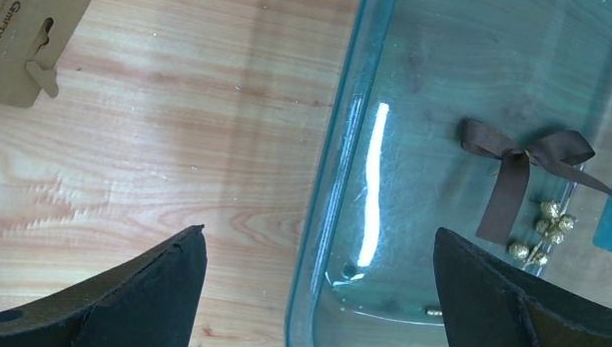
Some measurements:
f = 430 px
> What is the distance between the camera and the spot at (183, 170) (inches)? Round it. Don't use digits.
Ten inches.
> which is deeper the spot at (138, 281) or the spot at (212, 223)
The spot at (212, 223).
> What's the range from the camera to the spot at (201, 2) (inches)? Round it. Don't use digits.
Ten inches.
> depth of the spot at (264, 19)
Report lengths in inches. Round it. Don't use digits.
Ten inches.
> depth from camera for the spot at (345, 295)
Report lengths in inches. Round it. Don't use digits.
Twelve inches.
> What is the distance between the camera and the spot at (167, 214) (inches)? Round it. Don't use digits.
Eleven inches.
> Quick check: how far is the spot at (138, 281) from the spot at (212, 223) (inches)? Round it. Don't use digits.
Seven inches.
